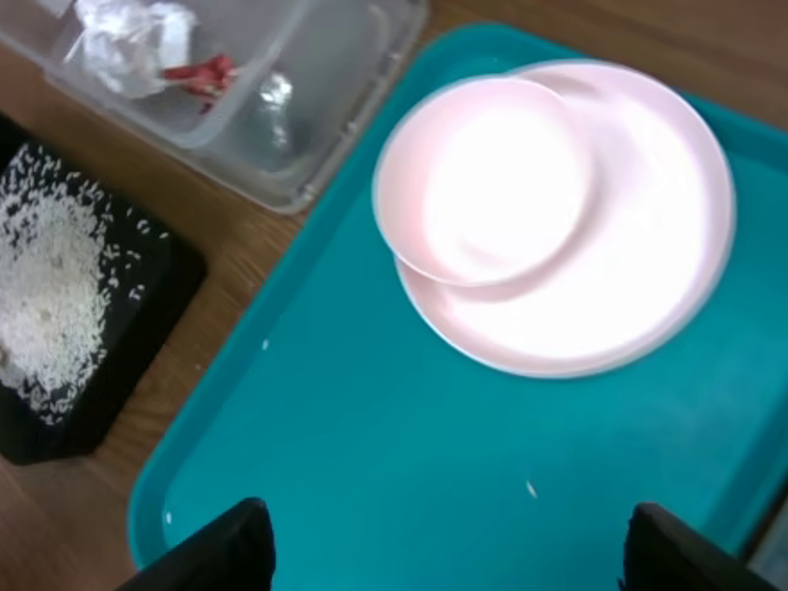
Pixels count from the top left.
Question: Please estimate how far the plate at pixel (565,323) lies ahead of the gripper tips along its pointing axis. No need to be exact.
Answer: About 22 centimetres, forward only.

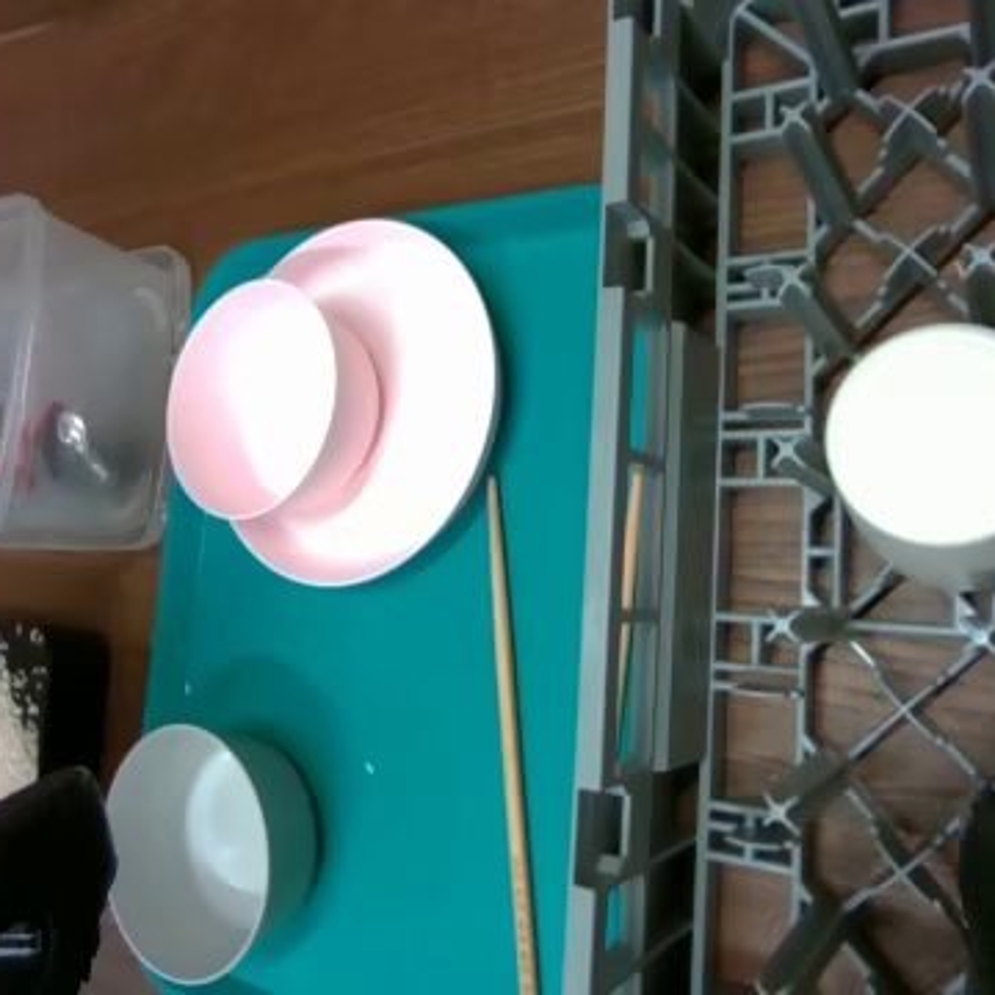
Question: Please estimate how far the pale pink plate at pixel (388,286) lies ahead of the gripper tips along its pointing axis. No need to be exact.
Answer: About 39 centimetres, forward only.

